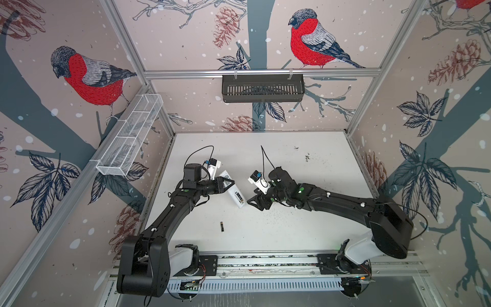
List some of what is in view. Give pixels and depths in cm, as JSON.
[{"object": "white wire mesh basket", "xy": [118, 160], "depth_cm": 72.0}, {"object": "aluminium front rail", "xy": [255, 265], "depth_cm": 76.1}, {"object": "slotted cable duct", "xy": [205, 285], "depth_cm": 71.1}]
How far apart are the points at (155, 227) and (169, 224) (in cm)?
3.3
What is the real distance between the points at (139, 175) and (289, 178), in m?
0.767
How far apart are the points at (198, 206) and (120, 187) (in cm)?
39.4
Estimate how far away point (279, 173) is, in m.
0.641
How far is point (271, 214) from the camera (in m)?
0.887
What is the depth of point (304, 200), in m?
0.583
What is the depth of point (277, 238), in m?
0.833
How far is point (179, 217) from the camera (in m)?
0.545
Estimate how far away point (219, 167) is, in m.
0.802
